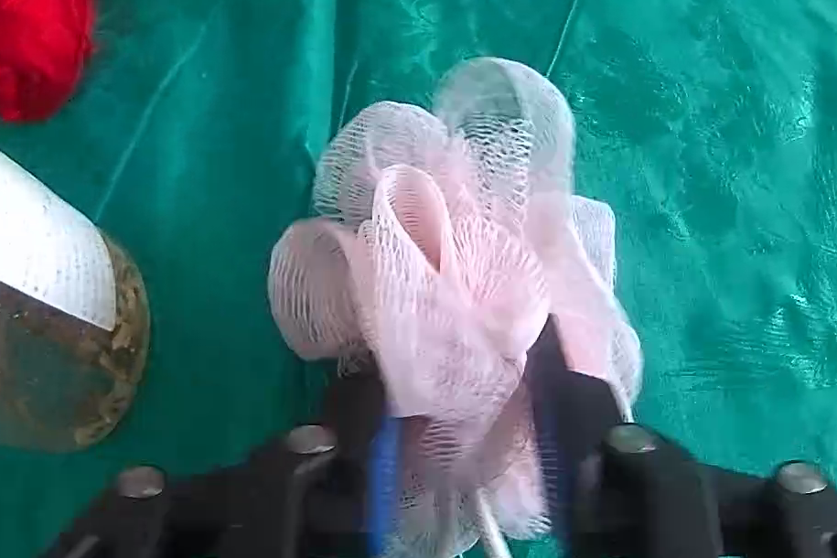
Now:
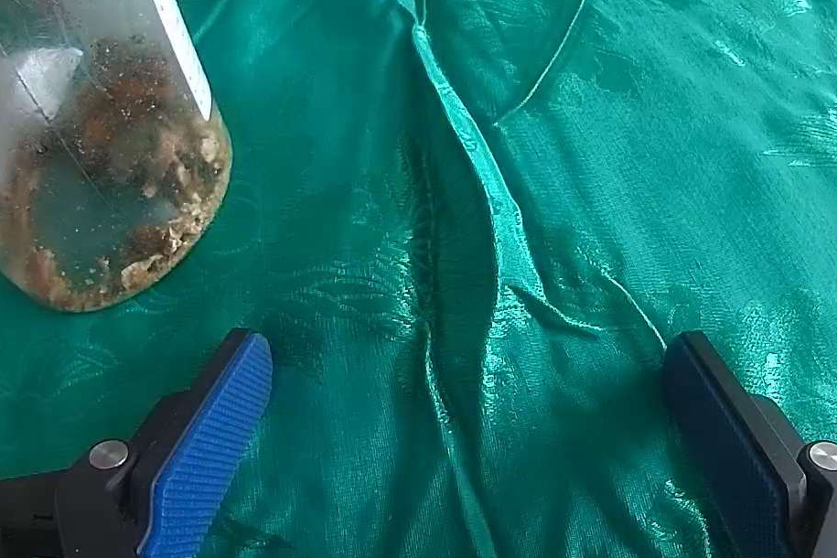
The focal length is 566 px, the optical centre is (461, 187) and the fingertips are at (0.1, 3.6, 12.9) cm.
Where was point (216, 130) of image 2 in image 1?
[129, 306]
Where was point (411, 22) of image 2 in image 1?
[312, 176]
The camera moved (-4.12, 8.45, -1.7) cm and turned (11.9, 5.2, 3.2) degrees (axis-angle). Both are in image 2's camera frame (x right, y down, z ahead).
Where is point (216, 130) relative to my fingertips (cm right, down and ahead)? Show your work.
Match in image 1: (129, 306)
Lens distortion: too large to triangulate
Depth ≈ 13.6 cm
Right of the camera ≈ -6.3 cm
Down from the camera ≈ -1.5 cm
From the fingertips = (right, down, depth) - fingertips = (-6.3, -1.5, 13.6) - (0.1, 3.6, 12.9) = (-6.4, -5.1, 0.7) cm
Between the fingers? no
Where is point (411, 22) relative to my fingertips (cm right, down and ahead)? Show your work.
Match in image 1: (312, 176)
Lens distortion: small
Without the rotation = (312, 176) rotated by (-11.9, -5.2, -3.2) degrees = (255, 307)
Disparity in y = 307 - 22 = 285 px
Pixels from centre = 307 - 187 = 120 px
Depth = (focal length * move down - pixels from centre * move ahead) / disparity = (566 * 8.45 - 120 * (-1.7)) / 285 = (4782.7 - (-204)) / 285 = 4986.7 / 285 = 17.5 cm
Right of the camera ≈ -1.6 cm
Down from the camera ≈ -5.3 cm
From the fingertips = (right, down, depth) - fingertips = (-1.6, -5.3, 17.5) - (0.1, 3.6, 12.9) = (-1.7, -8.9, 4.6) cm
Between the fingers? no
